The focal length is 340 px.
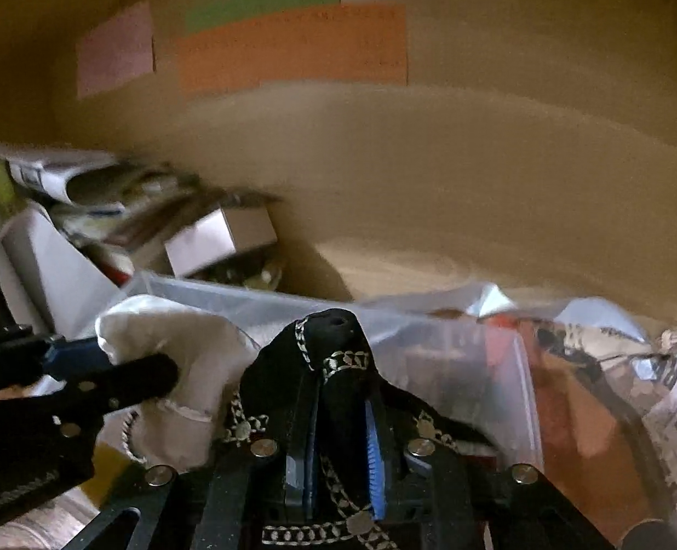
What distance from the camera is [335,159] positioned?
0.855ft

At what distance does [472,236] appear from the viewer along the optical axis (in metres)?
0.258

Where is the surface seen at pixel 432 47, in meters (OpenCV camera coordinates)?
(0.065, -0.160, 0.191)

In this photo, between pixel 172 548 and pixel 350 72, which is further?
pixel 350 72

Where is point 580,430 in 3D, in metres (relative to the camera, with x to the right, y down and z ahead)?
(0.181, 0.111, 0.183)

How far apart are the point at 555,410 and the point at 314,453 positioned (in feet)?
0.725

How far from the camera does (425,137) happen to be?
0.754 ft

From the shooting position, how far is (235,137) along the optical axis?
0.274 m

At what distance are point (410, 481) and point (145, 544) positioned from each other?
0.202ft

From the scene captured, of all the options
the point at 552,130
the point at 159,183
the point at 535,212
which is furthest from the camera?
the point at 159,183

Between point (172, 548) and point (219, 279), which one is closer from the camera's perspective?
point (172, 548)

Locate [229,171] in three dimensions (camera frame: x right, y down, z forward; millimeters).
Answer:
(-101, -98, 295)

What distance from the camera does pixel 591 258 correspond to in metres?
0.226

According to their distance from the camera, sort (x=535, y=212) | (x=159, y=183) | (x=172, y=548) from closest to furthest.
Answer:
(x=172, y=548)
(x=535, y=212)
(x=159, y=183)

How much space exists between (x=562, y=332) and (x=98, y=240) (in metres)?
0.420

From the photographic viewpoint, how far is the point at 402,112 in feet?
0.737

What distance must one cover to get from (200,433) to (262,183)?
222 millimetres

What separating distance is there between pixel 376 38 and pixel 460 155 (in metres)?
0.107

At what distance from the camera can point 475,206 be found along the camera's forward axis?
244mm

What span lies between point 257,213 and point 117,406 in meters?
0.212

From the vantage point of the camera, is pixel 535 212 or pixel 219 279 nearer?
pixel 535 212

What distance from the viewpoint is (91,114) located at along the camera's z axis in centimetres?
29.8

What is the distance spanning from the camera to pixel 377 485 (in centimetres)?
6.9
